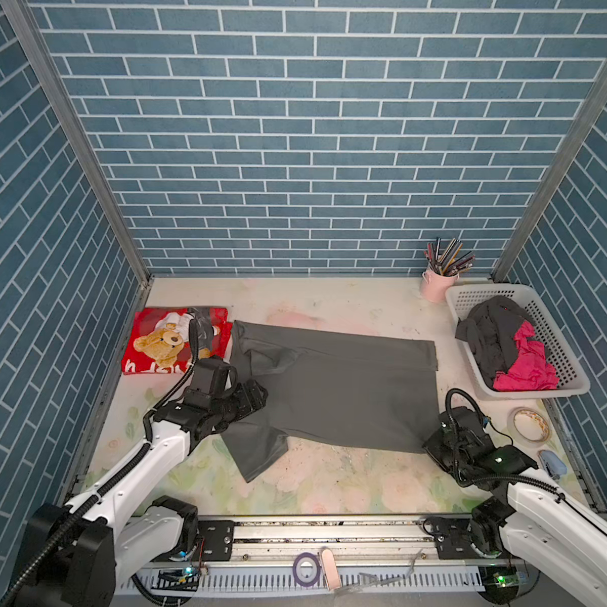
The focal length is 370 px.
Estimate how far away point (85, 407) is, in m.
0.951
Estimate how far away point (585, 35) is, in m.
0.757
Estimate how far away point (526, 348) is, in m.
0.965
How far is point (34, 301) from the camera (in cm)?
77.3
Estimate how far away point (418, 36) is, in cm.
75.5
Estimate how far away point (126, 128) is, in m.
0.898
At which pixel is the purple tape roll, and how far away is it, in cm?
(305, 554), 74.2 cm
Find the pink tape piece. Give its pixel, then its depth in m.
(331, 573), 0.693 m
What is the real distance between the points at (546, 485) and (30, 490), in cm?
93.9
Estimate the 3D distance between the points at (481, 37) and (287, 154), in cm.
47.8
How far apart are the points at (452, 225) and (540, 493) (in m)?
0.782
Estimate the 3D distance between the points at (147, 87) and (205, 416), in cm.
72.6
